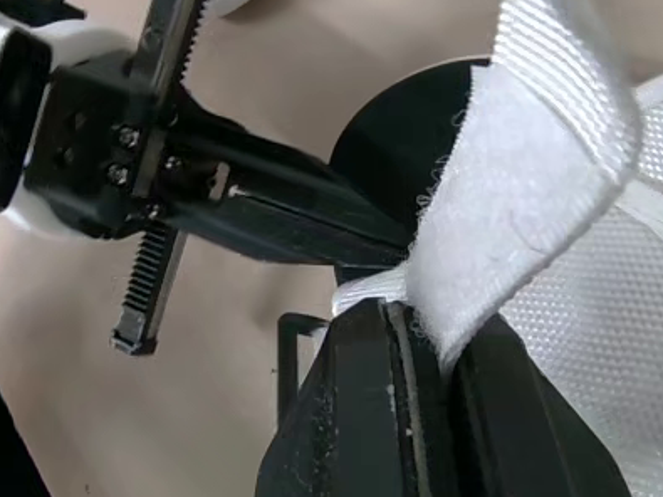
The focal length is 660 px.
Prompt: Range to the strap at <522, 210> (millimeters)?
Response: 65 millimeters

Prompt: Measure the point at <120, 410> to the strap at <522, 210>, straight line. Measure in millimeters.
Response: 247 millimeters

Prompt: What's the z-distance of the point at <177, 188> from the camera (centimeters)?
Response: 17.6 centimeters

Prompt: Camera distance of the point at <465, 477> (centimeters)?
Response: 6.2 centimeters

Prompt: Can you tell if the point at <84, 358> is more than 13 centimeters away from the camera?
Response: yes

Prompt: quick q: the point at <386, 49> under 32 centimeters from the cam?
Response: yes

